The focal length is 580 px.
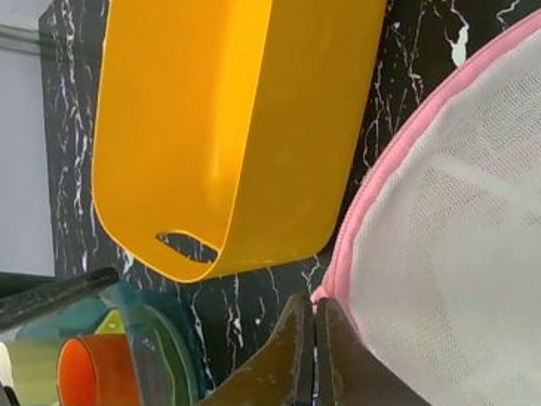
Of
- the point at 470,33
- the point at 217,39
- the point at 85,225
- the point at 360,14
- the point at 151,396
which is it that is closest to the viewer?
the point at 470,33

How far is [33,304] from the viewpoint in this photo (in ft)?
0.63

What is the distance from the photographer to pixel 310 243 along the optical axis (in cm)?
42.7

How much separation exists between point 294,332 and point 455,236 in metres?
0.06

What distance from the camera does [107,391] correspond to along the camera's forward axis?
0.54m

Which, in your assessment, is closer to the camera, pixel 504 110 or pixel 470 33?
pixel 504 110

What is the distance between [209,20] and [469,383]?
0.45 meters

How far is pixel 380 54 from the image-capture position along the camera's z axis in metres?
0.42

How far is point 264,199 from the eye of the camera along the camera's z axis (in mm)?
373

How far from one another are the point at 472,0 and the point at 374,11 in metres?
0.07

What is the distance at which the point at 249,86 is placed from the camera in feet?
1.76

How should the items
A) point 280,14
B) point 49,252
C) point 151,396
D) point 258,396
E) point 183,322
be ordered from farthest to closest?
point 49,252, point 183,322, point 151,396, point 280,14, point 258,396

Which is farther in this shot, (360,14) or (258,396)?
(360,14)

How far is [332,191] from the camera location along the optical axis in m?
0.42

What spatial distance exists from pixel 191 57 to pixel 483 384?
444 millimetres

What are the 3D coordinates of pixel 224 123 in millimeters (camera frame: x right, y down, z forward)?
(-42, -74, 559)

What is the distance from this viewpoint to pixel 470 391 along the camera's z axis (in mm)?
154

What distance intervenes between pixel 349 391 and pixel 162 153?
0.48 m

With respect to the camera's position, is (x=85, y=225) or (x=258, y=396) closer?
(x=258, y=396)

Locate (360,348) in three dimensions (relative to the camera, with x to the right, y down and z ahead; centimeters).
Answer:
(1.6, 2.6, 10.0)

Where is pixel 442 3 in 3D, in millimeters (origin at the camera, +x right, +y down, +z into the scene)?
(115, -133, 385)

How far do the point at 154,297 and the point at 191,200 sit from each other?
161 millimetres

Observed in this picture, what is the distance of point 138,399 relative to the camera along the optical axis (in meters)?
0.55
